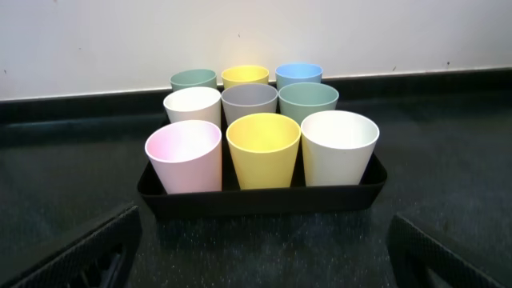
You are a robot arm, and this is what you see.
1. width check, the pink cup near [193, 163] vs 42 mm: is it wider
yes
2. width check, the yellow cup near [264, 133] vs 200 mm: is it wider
no
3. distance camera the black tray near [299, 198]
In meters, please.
about 0.285 m
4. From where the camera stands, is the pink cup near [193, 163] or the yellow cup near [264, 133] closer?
the pink cup
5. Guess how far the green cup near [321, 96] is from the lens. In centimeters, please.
about 40.1 cm
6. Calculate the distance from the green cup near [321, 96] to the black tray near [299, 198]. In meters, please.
about 0.186 m
